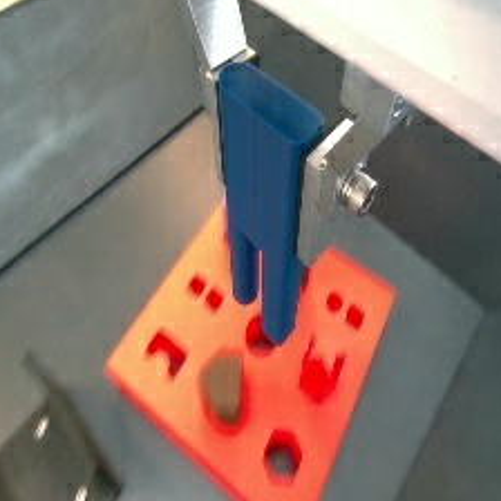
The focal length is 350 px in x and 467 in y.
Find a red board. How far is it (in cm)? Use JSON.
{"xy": [300, 396], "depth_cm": 34.7}
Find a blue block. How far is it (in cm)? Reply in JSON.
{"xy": [267, 130], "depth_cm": 11.2}
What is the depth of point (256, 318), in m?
0.387
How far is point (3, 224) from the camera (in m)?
0.463
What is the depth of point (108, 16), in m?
0.529
